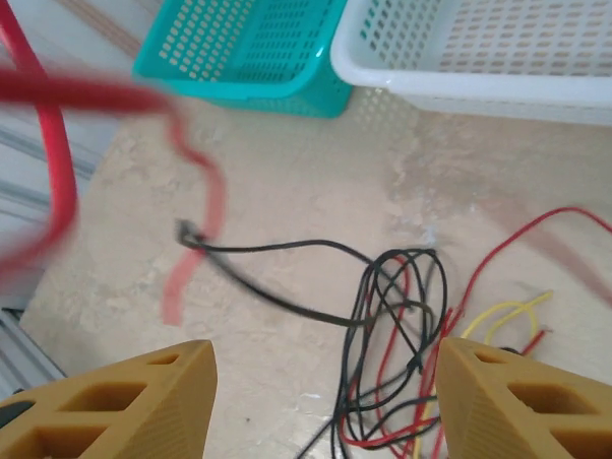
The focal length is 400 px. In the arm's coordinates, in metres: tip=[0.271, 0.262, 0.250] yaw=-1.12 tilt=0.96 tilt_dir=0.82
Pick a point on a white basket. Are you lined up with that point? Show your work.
White basket: at (530, 45)
Going straight down, the gripper lands at: (479, 374)
Error right in the image ≈ 0.080 m
Error up in the image ≈ 0.261 m
Image right, in the arm's axes = (cos(yaw), sin(yaw)) = (cos(-1.12), sin(-1.12)) = (0.436, -0.900)
Image up, in the arm's axes = (-sin(yaw), cos(yaw)) = (0.900, 0.436)
Move = error right * image right + error up * image up = 0.080 * (0.436, -0.900) + 0.261 * (0.900, 0.436) = (0.270, 0.042) m
Goal = tip + move = (0.271, 0.262) + (0.270, 0.042) = (0.541, 0.304) m
Length of the move = sqrt(0.270^2 + 0.042^2) = 0.273 m
Lined up (within 0.02 m)? 0.273 >= 0.02, so no
